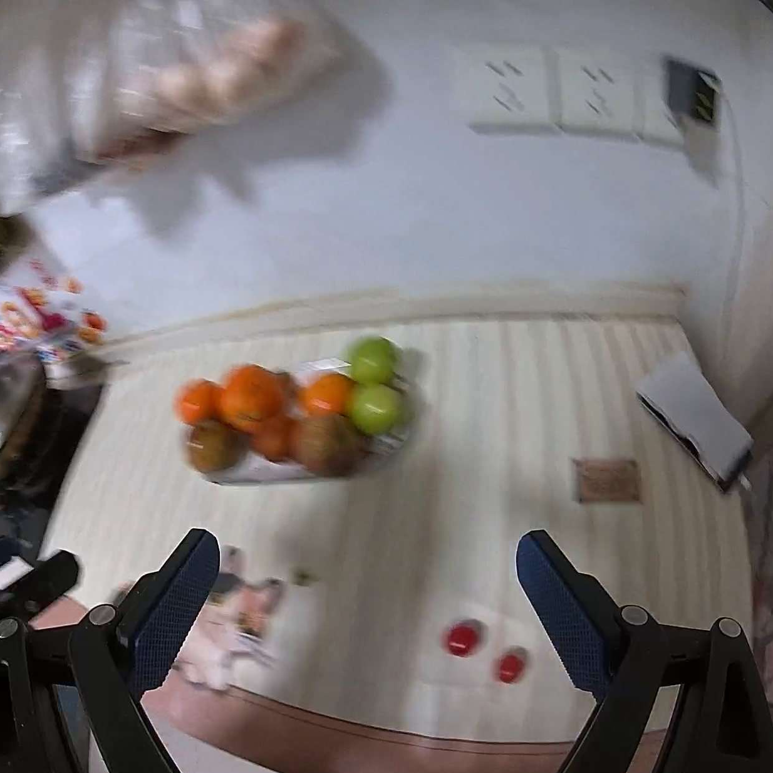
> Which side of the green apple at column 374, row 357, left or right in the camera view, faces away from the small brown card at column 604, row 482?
left
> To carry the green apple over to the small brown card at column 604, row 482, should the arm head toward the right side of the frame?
yes
